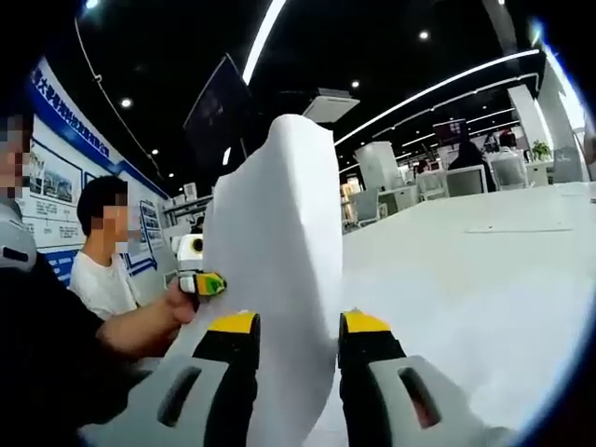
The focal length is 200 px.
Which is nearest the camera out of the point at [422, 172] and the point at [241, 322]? In this photo, of the point at [422, 172] and the point at [241, 322], the one closer to the camera is the point at [241, 322].
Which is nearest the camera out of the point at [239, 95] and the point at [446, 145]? In this photo, of the point at [239, 95] and the point at [446, 145], the one closer to the camera is the point at [239, 95].
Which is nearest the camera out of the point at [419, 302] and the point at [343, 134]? In this photo, of the point at [419, 302] and the point at [343, 134], the one closer to the camera is the point at [419, 302].
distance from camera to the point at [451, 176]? The distance between the camera and the point at [451, 176] comes out to 4.2 feet.
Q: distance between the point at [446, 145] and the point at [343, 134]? The distance of the point at [446, 145] from the point at [343, 134] is about 10.3 feet.
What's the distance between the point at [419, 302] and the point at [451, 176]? Straight-line distance, the point at [419, 302] to the point at [451, 176]: 5.6 feet.
